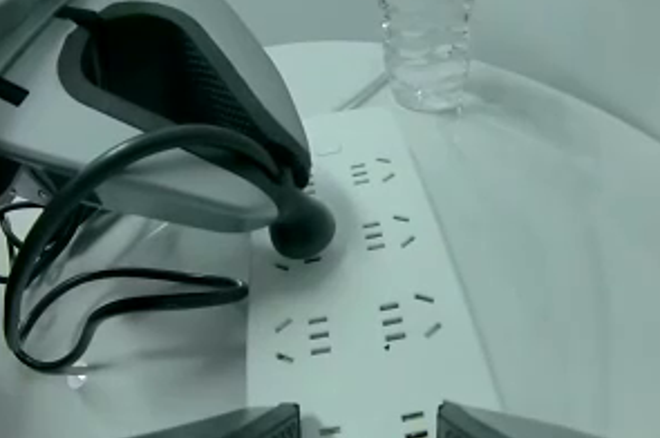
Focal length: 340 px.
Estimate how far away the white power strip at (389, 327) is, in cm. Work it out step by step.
True size ≈ 8.8 cm
Edge pixels: (248, 359), (466, 310)
Size in the image = sqrt((466 - 248)^2 + (359 - 310)^2) = 223 px
Distance = focal length * true size / size in the image = 340 * 8.8 / 223 = 13.4 cm
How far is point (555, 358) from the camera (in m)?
0.141
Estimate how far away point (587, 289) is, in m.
0.158
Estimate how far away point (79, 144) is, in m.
0.073
